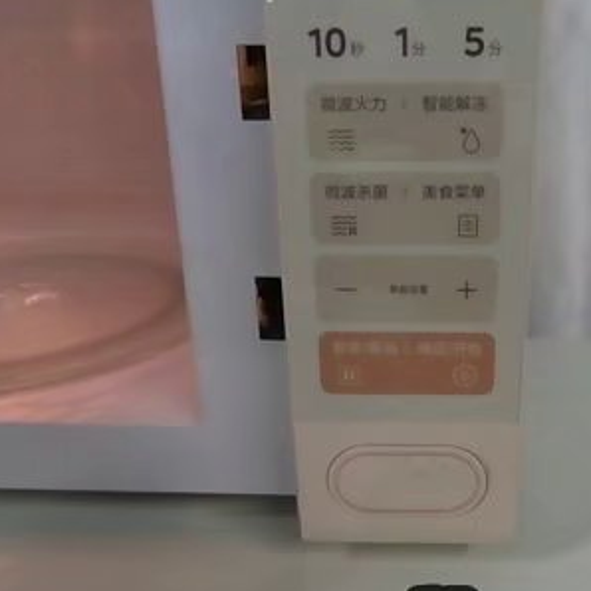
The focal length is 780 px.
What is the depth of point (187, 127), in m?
0.237
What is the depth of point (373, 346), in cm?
26.1
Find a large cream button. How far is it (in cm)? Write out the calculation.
Position in the image: (405, 480)
Opposite edges: (328, 479), (486, 479)
Span in the image = 486 - 328 = 158 px
Physical span ≈ 5.7 cm
Distance = focal length · physical span / span in the image = 780 · 5.7 / 158 = 28.1 cm
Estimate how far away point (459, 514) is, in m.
0.287
